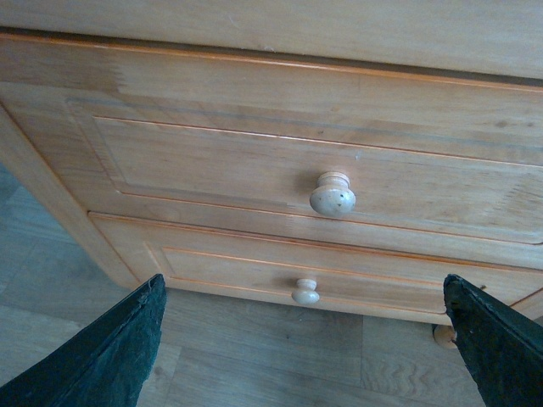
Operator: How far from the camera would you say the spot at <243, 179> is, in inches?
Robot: 8.0 in
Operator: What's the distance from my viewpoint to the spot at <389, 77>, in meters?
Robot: 0.136 m
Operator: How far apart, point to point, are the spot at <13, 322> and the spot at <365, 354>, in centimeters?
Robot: 49.7 cm
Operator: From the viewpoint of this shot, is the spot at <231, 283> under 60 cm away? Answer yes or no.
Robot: Yes
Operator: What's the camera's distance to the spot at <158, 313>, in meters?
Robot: 0.093 m
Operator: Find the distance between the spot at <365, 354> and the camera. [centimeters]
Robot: 45.4 cm
